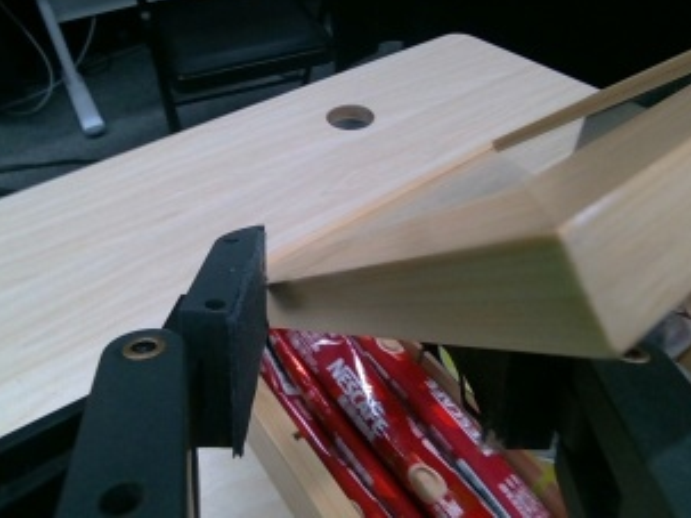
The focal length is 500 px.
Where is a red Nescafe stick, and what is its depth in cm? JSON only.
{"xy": [352, 384], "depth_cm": 21.4}
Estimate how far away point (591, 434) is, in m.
0.070
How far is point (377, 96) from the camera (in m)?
0.547
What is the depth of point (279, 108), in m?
0.537
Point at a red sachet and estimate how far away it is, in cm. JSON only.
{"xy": [491, 478], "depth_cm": 19.2}
